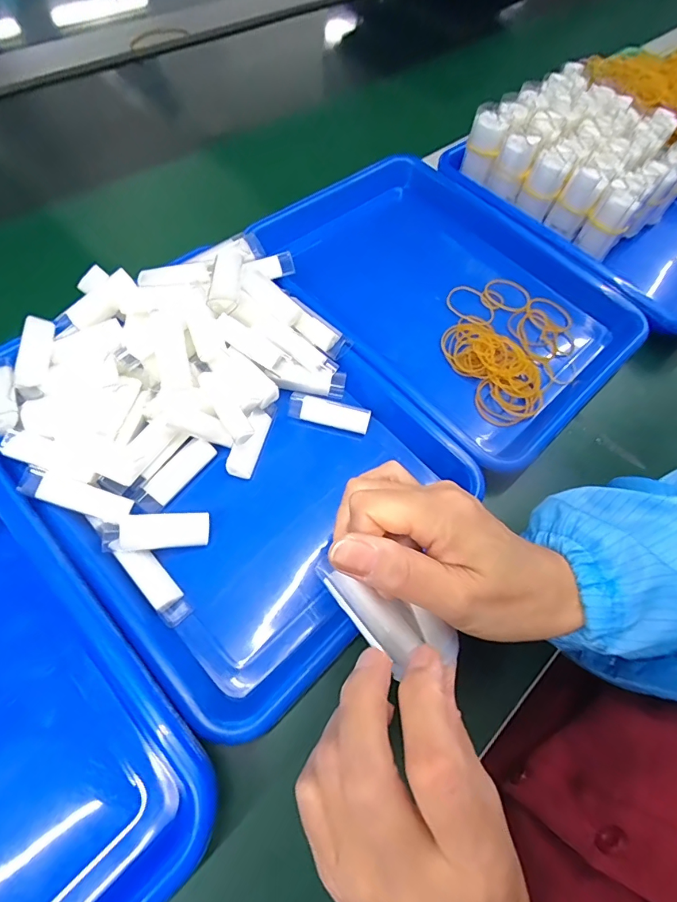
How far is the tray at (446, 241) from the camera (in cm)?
43.6
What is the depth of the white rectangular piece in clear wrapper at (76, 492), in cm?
28.9
